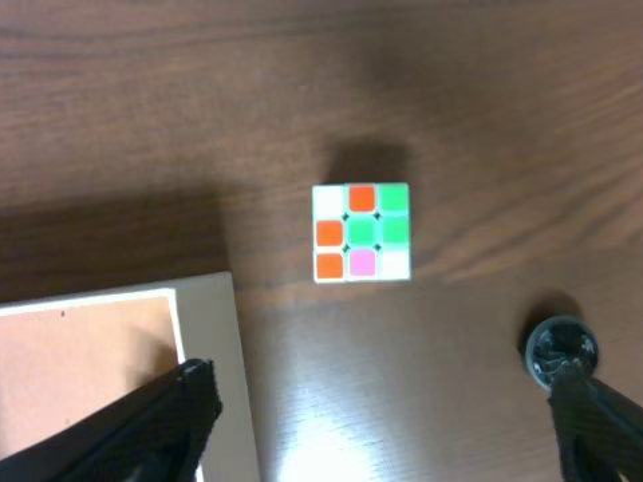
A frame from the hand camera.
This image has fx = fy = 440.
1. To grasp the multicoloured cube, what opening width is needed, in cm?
The multicoloured cube: about 5.5 cm.
